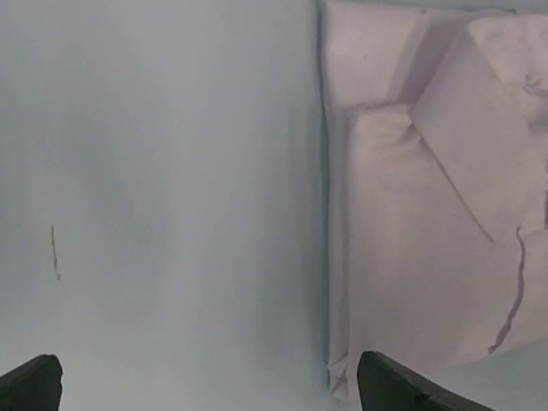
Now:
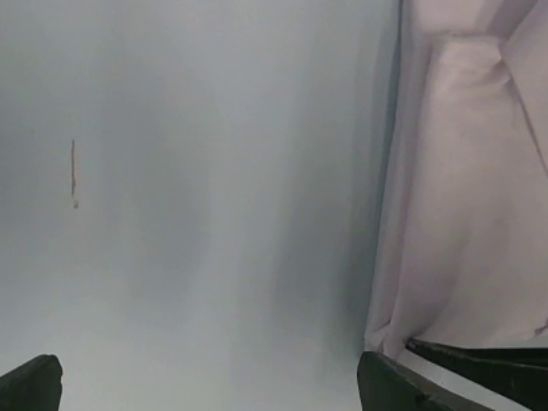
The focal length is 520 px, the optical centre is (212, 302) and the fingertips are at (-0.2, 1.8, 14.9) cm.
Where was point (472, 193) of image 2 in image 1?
[403, 237]
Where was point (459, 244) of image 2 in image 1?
[399, 283]
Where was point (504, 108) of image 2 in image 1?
[420, 162]
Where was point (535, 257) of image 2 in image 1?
[472, 285]
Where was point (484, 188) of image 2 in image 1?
[414, 231]
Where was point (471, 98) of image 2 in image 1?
[389, 157]
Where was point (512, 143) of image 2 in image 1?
[432, 190]
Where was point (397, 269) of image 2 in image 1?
[346, 309]
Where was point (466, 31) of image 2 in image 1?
[379, 102]
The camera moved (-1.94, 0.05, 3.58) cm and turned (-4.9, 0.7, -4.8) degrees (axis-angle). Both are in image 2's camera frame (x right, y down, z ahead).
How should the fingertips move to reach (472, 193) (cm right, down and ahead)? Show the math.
In image 1: (403, 237)
Lens distortion: small
Without the rotation = (403, 237) rotated by (4.9, -0.7, 4.8) degrees = (405, 208)
Shift in x = 405 - 472 = -67 px
Pixels from centre = 405 - 212 = 193 px
Depth = (focal length * move right - pixels from centre * move ahead) / shift = (520 * (-1.94) - 193 * 3.58) / (-67) = (-1008.8 - 690.94) / (-67) = -1699.74 / (-67) = 25.4 cm
Right of the camera = (x - centre x) * depth / focal length = (472 - 212) * 25.4 / 520 = 12.7 cm
Down from the camera = (y - centre y) * depth / focal length = (193 - 302) * 25.4 / 520 = -5.3 cm
From the fingertips = (right, down, depth) - fingertips = (12.7, -5.3, 25.4) - (-0.2, 1.8, 14.9) = (12.9, -7.1, 10.5) cm
Is that point where the fingertips would close? no
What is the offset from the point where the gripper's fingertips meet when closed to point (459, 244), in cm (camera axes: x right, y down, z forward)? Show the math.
In image 1: (399, 283)
Lens distortion: small
Without the rotation = (399, 283) rotated by (4.9, -0.7, 4.8) degrees = (396, 254)
Shift in x = 396 - 459 = -63 px
Pixels from centre = 396 - 212 = 184 px
Depth = (focal length * move right - pixels from centre * move ahead) / shift = (520 * (-1.94) - 184 * 3.58) / (-63) = (-1008.8 - 658.72) / (-63) = -1667.52 / (-63) = 26.5 cm
Right of the camera = (x - centre x) * depth / focal length = (459 - 212) * 26.5 / 520 = 12.6 cm
Down from the camera = (y - centre y) * depth / focal length = (244 - 302) * 26.5 / 520 = -3.0 cm
From the fingertips = (right, down, depth) - fingertips = (12.6, -3.0, 26.5) - (-0.2, 1.8, 14.9) = (12.8, -4.8, 11.6) cm
Is that point where the fingertips would close? no
